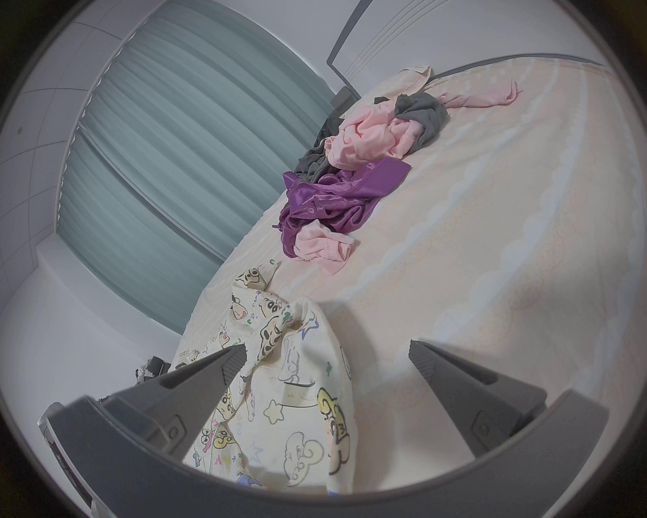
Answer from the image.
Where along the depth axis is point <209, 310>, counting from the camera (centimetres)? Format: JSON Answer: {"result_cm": 60.6}
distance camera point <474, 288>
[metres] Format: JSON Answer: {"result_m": 0.082}
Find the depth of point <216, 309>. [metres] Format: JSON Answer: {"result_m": 0.507}
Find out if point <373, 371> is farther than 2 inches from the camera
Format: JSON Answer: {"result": true}
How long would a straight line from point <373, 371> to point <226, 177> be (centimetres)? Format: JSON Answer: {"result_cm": 156.8}
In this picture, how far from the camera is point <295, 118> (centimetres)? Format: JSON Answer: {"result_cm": 116.9}
